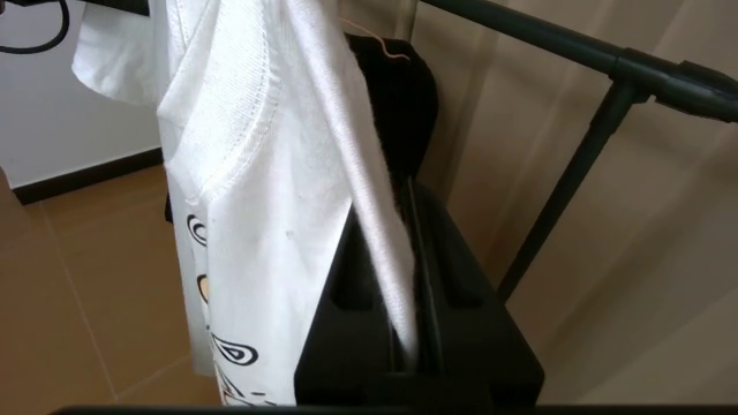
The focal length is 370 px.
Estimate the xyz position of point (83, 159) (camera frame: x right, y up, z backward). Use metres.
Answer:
(-1.258, 0.209, -1.616)

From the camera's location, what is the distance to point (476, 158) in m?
0.71

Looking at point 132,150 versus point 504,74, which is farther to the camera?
point 132,150

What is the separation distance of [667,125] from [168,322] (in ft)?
4.71

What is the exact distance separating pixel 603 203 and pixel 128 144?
188.2 cm

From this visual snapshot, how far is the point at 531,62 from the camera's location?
54.8cm

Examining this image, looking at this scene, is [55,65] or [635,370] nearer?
[635,370]

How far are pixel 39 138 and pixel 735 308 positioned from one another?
2.12 meters

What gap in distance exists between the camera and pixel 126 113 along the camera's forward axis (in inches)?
63.76

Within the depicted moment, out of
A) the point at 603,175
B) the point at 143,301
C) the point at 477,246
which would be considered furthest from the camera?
the point at 143,301

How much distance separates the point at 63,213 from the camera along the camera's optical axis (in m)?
1.55

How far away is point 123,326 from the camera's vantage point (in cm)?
124.0

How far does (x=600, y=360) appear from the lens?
2.532 feet

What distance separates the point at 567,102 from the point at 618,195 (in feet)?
0.55

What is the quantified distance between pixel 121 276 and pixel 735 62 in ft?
5.59

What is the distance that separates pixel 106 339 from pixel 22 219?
2.447ft

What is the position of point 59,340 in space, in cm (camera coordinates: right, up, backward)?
(-99.9, -43.4, -117.6)

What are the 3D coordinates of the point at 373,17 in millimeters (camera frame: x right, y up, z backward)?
(10, 367, -716)

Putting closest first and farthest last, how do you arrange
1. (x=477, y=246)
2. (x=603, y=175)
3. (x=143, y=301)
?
1. (x=603, y=175)
2. (x=477, y=246)
3. (x=143, y=301)

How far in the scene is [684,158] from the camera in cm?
48.5

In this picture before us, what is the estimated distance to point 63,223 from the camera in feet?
4.97

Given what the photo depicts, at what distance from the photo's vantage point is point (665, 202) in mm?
526

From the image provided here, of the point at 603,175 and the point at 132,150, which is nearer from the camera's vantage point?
the point at 603,175
